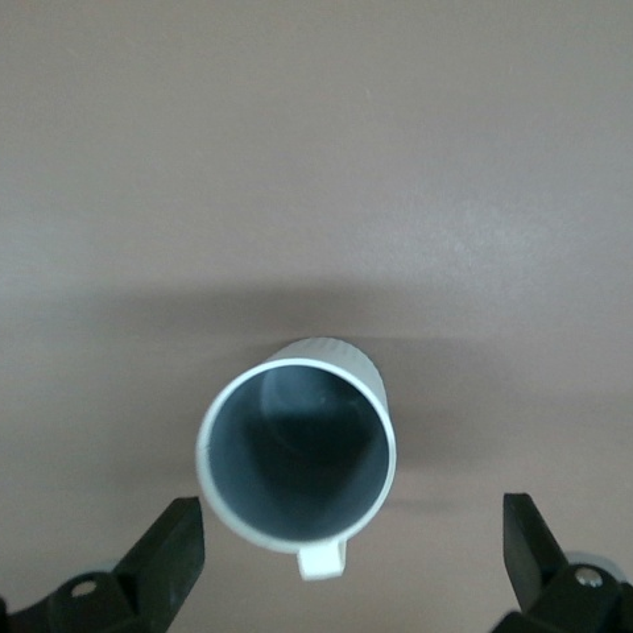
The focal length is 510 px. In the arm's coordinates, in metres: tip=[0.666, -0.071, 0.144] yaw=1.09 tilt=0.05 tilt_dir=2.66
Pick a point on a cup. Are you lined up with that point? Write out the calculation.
Cup: at (297, 438)
Spot straight below the gripper: (367, 401)
Offset right in the picture ≈ -0.043 m
Offset up in the picture ≈ -0.022 m
Picture right, in the arm's axes = (cos(yaw), sin(yaw)) = (cos(1.09), sin(1.09)) = (0.462, 0.887)
Picture up, in the arm's axes = (-sin(yaw), cos(yaw)) = (-0.887, 0.462)
Move = offset right × picture right + offset up × picture up = -0.043 × (0.462, 0.887) + (-0.022) × (-0.887, 0.462) = (0.000, -0.048) m
Goal = tip + move = (0.666, -0.071) + (0.000, -0.048) = (0.666, -0.119) m
Length of the move = √(0.000² + (-0.048)²) = 0.048 m
Lined up (within 0.02 m)? 0.048 ≥ 0.02, so no
